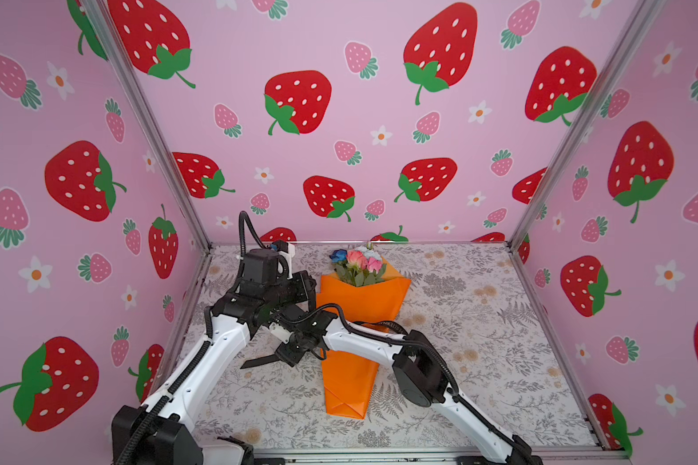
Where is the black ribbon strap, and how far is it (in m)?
(275, 359), 0.947 m
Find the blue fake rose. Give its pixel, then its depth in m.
(338, 255), 1.139 m
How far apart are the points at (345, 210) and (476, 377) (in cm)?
69.2
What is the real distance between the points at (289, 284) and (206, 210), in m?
0.63
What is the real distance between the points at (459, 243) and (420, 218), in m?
0.20
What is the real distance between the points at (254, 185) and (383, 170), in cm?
43.0
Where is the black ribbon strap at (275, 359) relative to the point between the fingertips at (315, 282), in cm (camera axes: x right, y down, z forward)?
-12.9, 22.8, 13.9
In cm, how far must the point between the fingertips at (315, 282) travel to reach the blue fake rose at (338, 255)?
34.6
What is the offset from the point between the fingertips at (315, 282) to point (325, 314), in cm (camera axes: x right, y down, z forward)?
2.9, 7.2, -6.4
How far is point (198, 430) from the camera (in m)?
0.82
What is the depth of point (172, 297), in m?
1.04
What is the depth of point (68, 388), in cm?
64.8
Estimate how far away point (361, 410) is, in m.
0.83
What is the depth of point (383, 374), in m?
0.91
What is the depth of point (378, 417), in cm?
84.4
